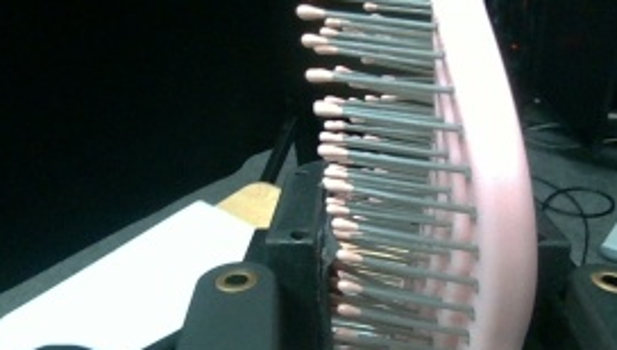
In camera coordinates, the surface at (64, 242) has a depth of 3.9 ft.
Of the surface at (577, 32) and the surface at (30, 344), the one with the larger depth is the surface at (577, 32).
The distance of the surface at (516, 64) from the surface at (30, 344) is about 6.1 ft.
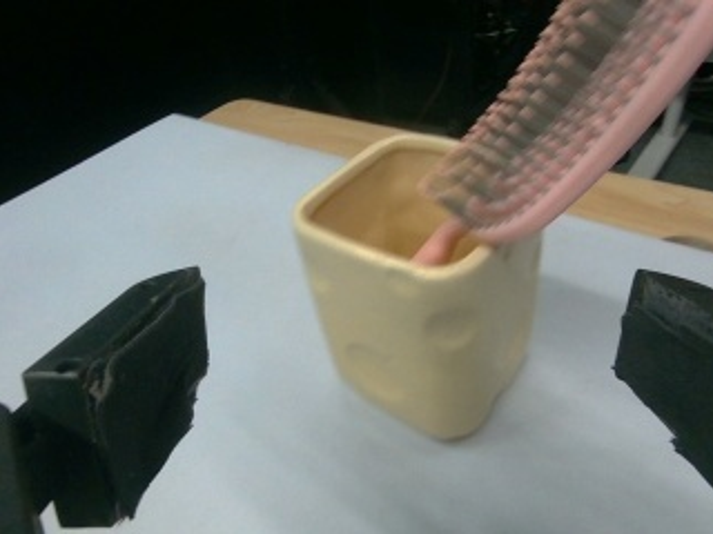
In camera coordinates, the surface at (335, 261) has a depth of 0.6 ft.
Of the surface at (337, 317) and the surface at (667, 406), the one with the larger depth is the surface at (337, 317).
The distance of the surface at (335, 261) from the surface at (609, 325) is about 0.6 ft.
